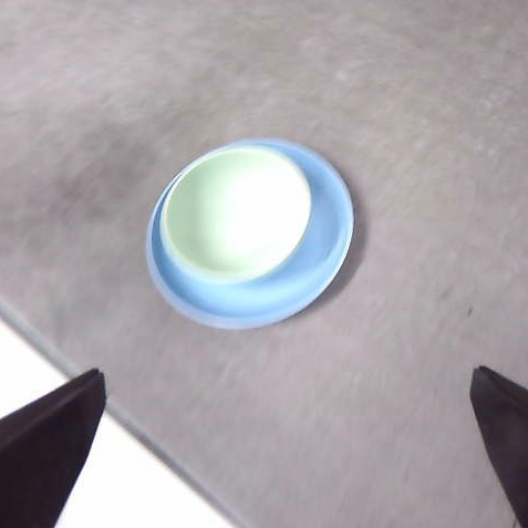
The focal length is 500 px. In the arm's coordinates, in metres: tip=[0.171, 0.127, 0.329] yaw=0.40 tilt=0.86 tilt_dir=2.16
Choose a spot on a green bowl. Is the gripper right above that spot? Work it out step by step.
Green bowl: at (236, 213)
Spot straight below the gripper: (367, 477)
Error right in the picture ≈ -0.112 m
Error up in the picture ≈ 0.238 m
Picture right, in the arm's axes = (cos(yaw), sin(yaw)) = (cos(0.40), sin(0.40)) = (0.921, 0.389)
Picture up, in the arm's axes = (-sin(yaw), cos(yaw)) = (-0.389, 0.921)
Move = error right × picture right + error up × picture up = -0.112 × (0.921, 0.389) + 0.238 × (-0.389, 0.921) = (-0.196, 0.176) m
Target = tip + move = (0.171, 0.127) + (-0.196, 0.176) = (-0.025, 0.303) m
Distance to move = √((-0.196)² + 0.176²) = 0.263 m
Lined up (within 0.02 m)? 0.263 ≥ 0.02, so no
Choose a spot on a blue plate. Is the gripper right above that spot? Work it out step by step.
Blue plate: at (262, 301)
Spot straight below the gripper: (367, 477)
Error right in the picture ≈ -0.085 m
Error up in the picture ≈ 0.148 m
Picture right, in the arm's axes = (cos(yaw), sin(yaw)) = (cos(0.40), sin(0.40)) = (0.921, 0.389)
Picture up, in the arm's axes = (-sin(yaw), cos(yaw)) = (-0.389, 0.921)
Move = error right × picture right + error up × picture up = -0.085 × (0.921, 0.389) + 0.148 × (-0.389, 0.921) = (-0.136, 0.103) m
Target = tip + move = (0.171, 0.127) + (-0.136, 0.103) = (0.035, 0.230) m
Distance to move = √((-0.136)² + 0.103²) = 0.171 m
Lined up (within 0.02 m)? 0.171 ≥ 0.02, so no
